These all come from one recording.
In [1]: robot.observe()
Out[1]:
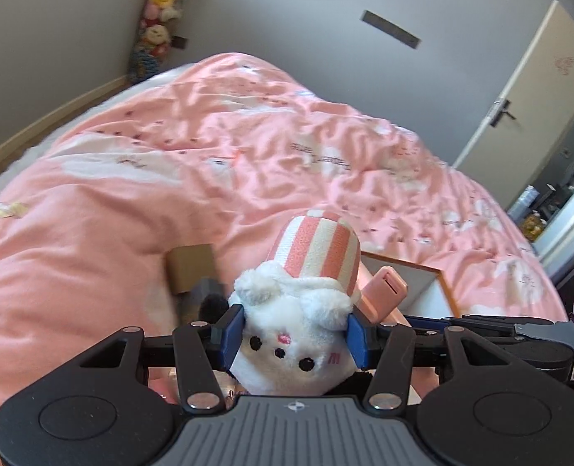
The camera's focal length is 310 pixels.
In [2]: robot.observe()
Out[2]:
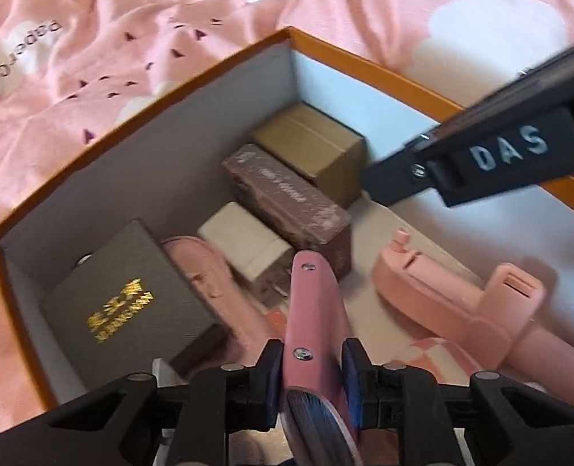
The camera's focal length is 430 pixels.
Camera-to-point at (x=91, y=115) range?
31.4 centimetres
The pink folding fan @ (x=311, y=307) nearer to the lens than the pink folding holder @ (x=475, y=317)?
yes
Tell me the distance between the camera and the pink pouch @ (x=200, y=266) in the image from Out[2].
24.3 centimetres
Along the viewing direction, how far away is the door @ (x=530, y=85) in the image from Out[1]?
154.4 centimetres
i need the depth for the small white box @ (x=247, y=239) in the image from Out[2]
25.6 centimetres
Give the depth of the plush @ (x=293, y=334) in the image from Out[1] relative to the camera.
13.1 centimetres
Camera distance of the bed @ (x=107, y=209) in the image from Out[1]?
33.3 centimetres
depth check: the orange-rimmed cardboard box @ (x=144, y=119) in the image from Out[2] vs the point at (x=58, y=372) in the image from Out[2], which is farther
the orange-rimmed cardboard box @ (x=144, y=119) in the image from Out[2]
